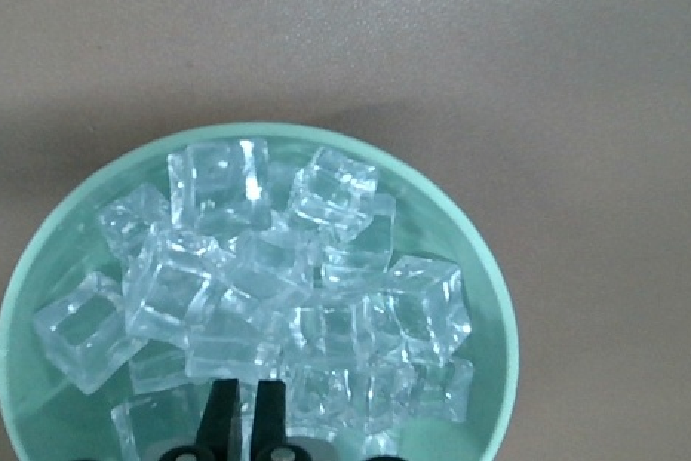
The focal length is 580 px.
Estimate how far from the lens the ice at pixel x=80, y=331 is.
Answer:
Roughly 16.4 centimeters.
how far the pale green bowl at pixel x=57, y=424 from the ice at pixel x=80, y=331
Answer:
Close to 2.7 centimeters.
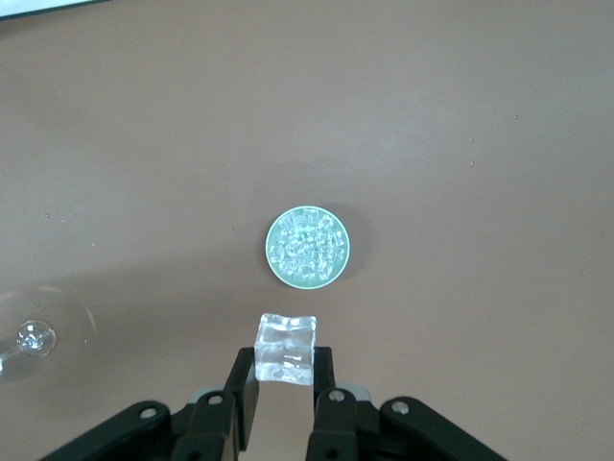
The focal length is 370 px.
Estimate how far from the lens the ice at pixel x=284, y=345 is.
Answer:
Roughly 15.7 centimeters.
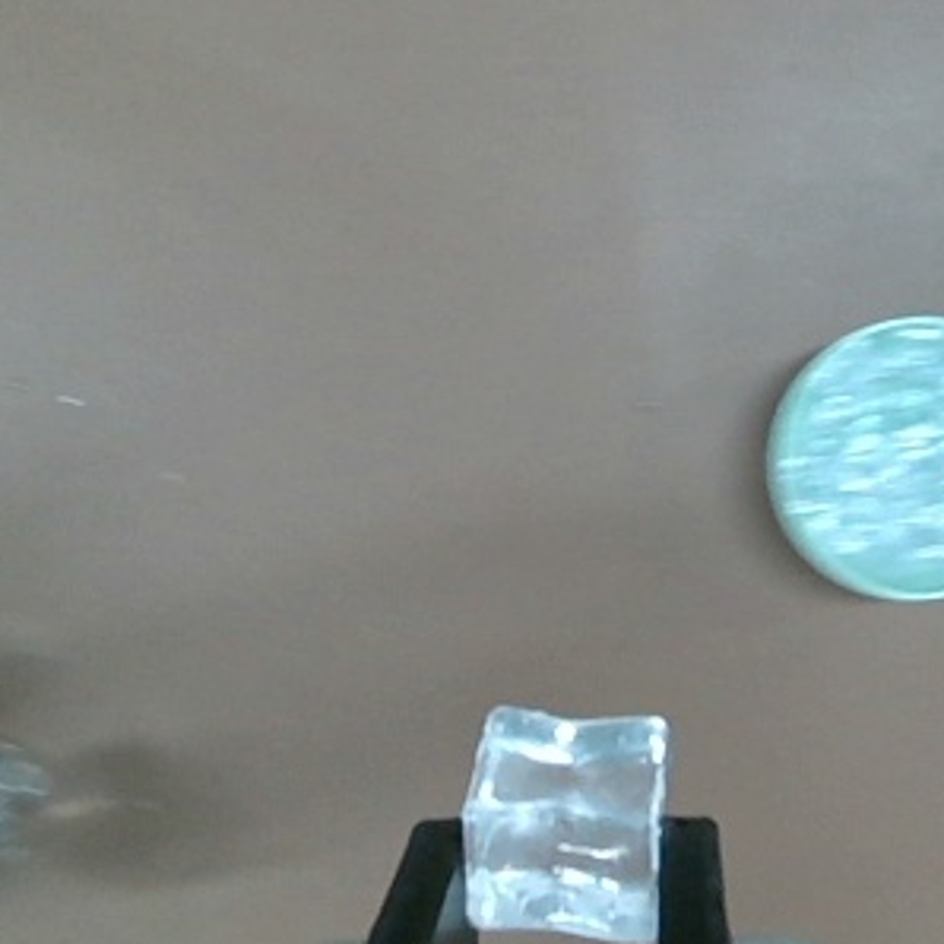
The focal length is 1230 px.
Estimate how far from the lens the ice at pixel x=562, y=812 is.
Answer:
Roughly 15.5 centimeters.
